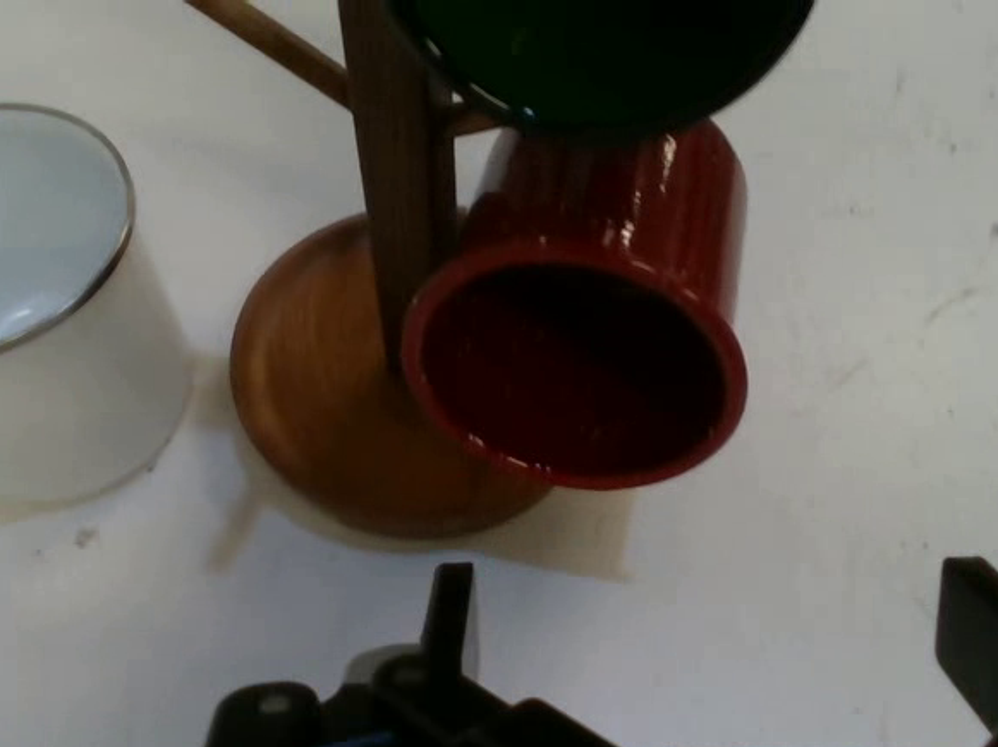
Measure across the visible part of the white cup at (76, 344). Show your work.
Actual span: about 13.5 cm
Edge pixels: (76, 119), (76, 497)
Apparent span = 497 - 119 = 378 px
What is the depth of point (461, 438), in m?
0.325
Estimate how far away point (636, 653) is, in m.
0.357
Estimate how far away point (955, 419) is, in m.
0.408
